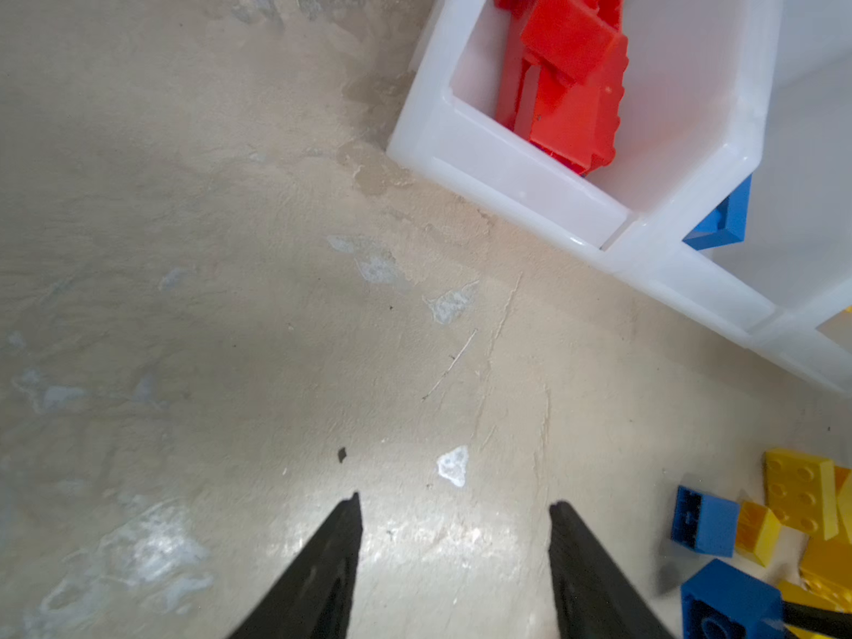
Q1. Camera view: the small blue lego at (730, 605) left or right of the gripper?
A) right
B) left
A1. A

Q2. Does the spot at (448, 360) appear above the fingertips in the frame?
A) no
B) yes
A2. B

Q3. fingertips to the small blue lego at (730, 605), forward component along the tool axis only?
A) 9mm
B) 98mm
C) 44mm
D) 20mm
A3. C

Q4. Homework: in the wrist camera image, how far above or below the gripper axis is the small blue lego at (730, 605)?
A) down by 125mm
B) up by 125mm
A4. A

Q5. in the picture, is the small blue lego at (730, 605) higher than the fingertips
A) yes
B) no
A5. B

